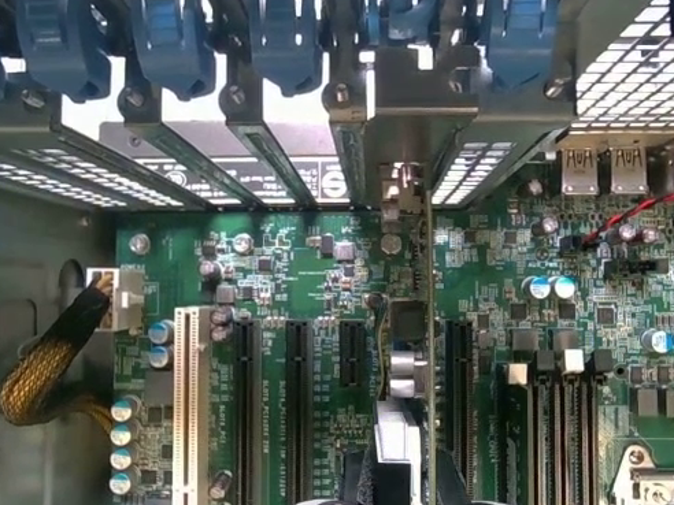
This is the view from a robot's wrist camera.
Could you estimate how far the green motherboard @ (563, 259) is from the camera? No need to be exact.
8 in
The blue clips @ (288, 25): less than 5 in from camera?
yes
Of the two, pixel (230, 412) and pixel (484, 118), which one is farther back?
pixel (230, 412)
